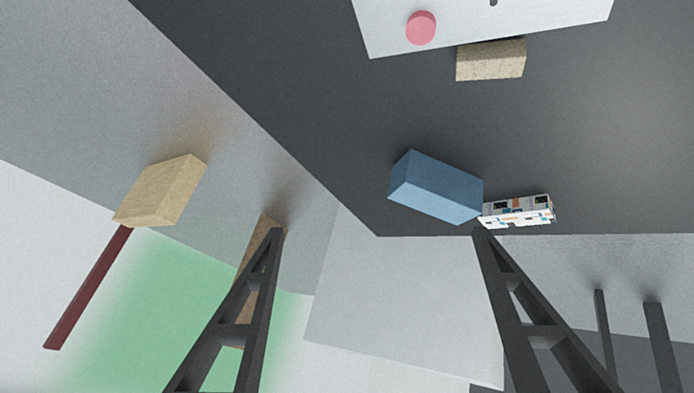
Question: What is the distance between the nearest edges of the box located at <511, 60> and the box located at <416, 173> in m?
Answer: 0.133

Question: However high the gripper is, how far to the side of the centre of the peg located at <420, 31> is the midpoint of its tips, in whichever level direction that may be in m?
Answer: 0.052

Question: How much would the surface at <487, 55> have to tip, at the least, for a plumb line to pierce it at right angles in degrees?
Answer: 89

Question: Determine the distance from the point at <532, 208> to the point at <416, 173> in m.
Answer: 0.175

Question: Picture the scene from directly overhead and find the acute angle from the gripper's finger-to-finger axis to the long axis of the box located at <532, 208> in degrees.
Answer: 39

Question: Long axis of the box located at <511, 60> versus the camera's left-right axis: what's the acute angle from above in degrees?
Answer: 16

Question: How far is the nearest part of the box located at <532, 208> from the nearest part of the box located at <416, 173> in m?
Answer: 0.038

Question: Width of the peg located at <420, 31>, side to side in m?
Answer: 0.024

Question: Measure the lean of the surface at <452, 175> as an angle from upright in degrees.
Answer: 0

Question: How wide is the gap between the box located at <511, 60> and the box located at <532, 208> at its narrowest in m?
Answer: 0.227

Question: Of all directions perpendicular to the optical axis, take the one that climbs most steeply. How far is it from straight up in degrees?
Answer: 28

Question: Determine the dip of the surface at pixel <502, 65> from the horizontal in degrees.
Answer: 0

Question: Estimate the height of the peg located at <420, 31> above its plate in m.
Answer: 0.009

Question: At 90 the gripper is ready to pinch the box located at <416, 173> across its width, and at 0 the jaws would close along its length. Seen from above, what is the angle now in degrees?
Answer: 22

